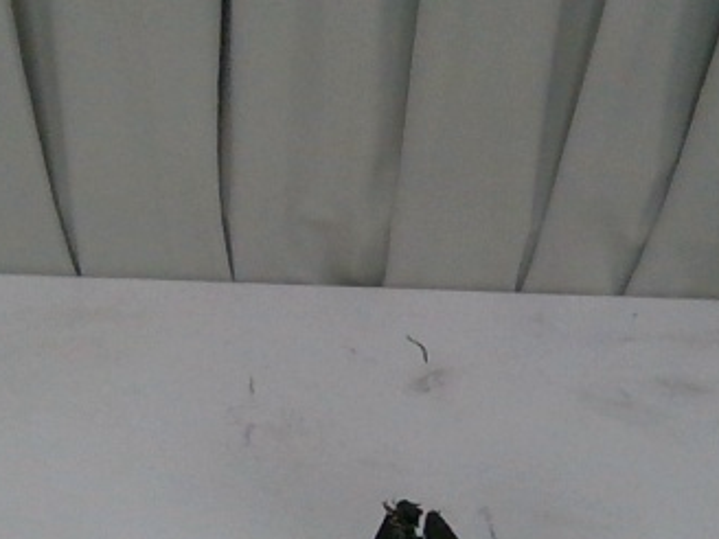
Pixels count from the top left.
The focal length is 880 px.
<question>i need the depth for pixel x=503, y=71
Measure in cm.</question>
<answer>57.5</answer>
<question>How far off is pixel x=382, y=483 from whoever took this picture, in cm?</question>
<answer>49.1</answer>
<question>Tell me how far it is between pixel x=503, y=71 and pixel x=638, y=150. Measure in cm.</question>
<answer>12.0</answer>
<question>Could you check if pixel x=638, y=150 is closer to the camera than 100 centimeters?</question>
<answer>Yes.</answer>
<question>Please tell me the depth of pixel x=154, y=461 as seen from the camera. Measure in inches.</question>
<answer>19.5</answer>
